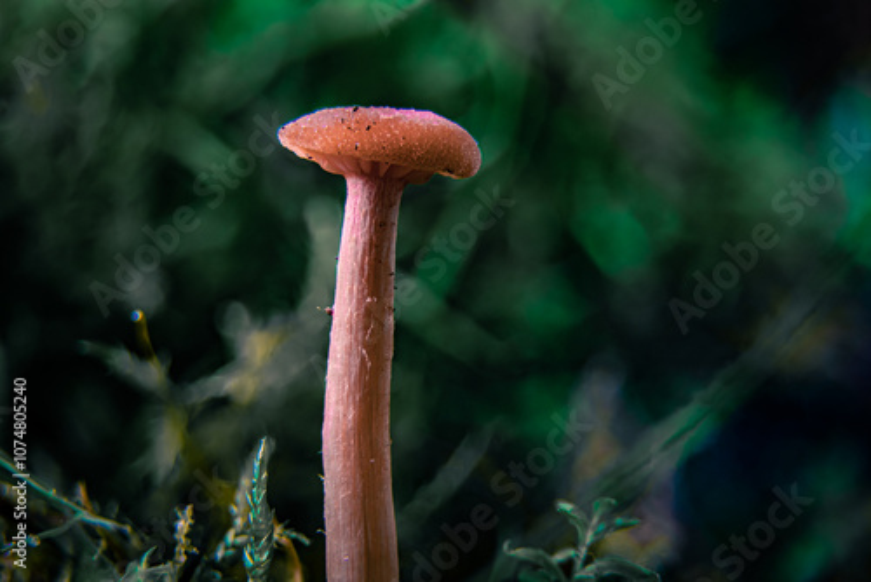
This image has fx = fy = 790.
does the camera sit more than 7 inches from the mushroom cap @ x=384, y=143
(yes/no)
No
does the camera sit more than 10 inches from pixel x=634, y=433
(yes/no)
No
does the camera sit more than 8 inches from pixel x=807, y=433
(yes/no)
No
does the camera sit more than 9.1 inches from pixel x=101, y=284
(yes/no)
No
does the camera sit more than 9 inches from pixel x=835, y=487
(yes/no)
No
